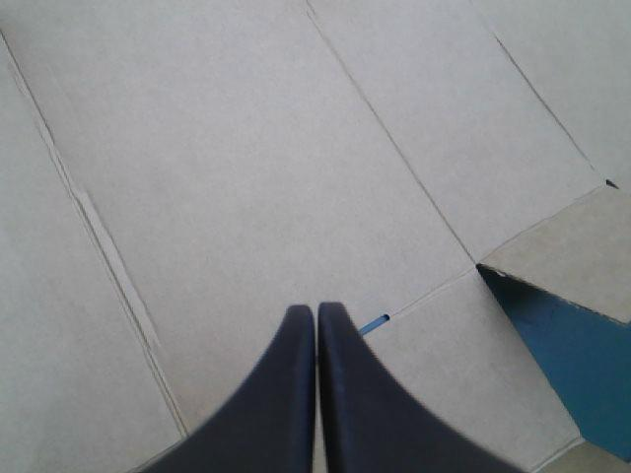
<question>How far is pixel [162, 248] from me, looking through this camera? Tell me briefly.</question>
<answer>From the lens, pixel [162, 248] is about 27.0 cm away.</answer>
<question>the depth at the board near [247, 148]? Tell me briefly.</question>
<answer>The board near [247, 148] lies at roughly 29.3 cm from the camera.</answer>
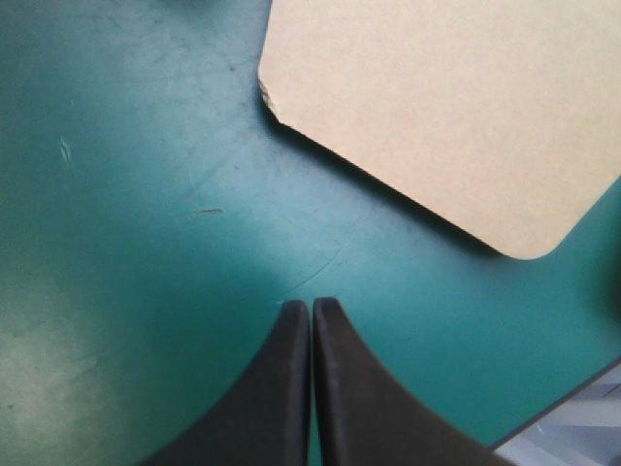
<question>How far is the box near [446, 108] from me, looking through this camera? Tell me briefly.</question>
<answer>From the lens, the box near [446, 108] is about 18.4 cm away.</answer>
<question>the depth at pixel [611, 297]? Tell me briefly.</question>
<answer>Pixel [611, 297] lies at roughly 19.4 cm from the camera.</answer>
